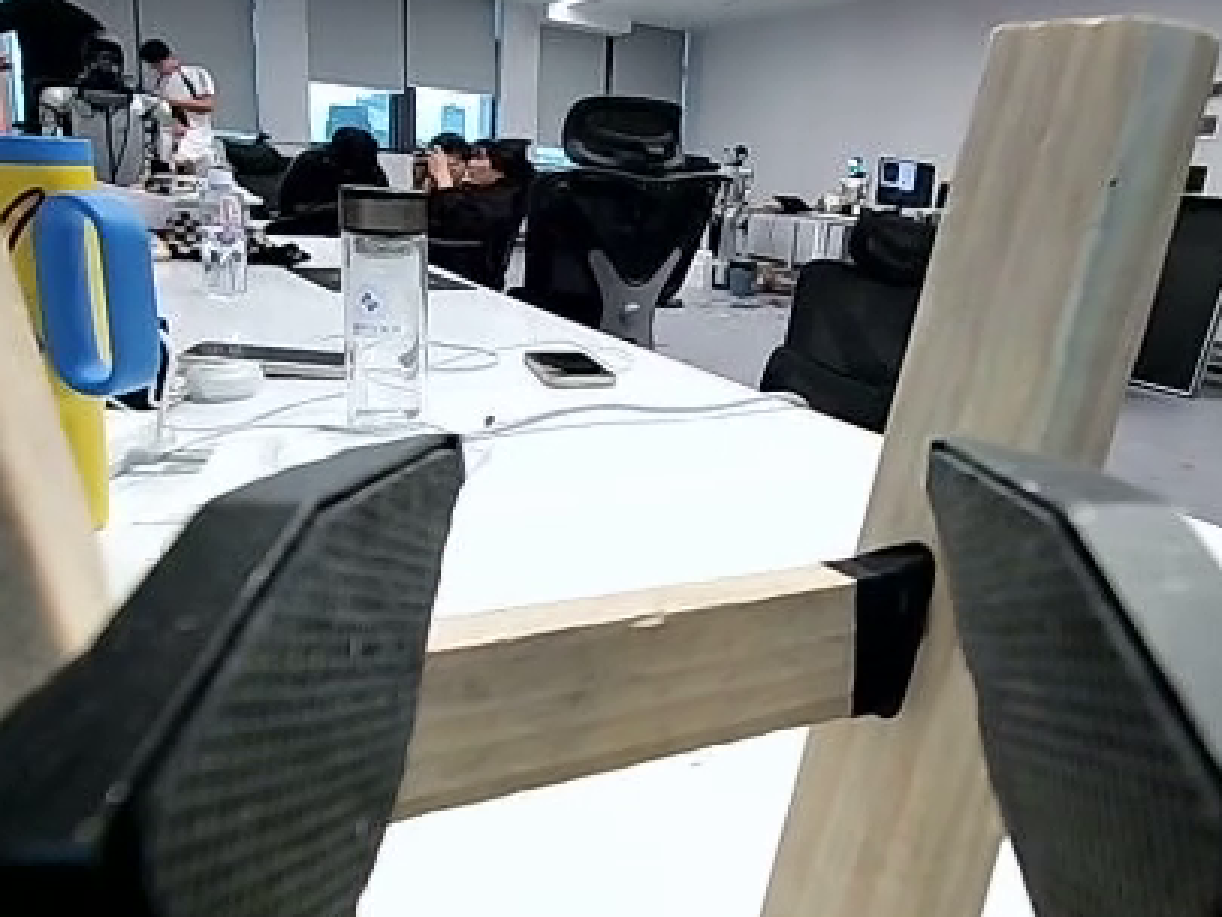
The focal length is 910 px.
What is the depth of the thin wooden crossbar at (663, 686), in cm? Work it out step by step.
True size ~ 2.5 cm
Edges: (644, 592), (678, 754)
Size in the image = sqrt((678 - 644)**2 + (754 - 592)**2) = 166 px
Distance from the camera = focal length * true size / size in the image = 910 * 2.5 / 166 = 13.7 cm
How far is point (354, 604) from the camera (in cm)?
7.5
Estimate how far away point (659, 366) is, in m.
1.015
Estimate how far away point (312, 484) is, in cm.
7.7
